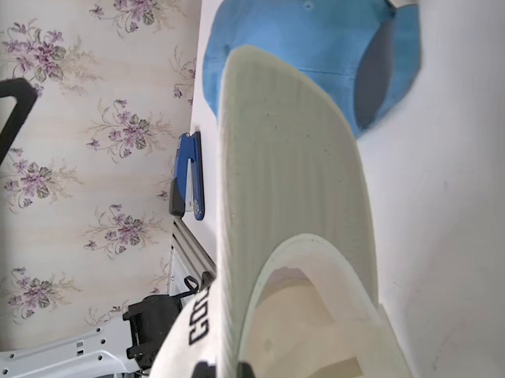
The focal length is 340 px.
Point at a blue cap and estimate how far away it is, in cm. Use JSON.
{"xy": [344, 31], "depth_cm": 23.7}
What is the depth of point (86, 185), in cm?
71.9
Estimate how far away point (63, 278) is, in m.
0.754
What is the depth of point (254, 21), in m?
0.262
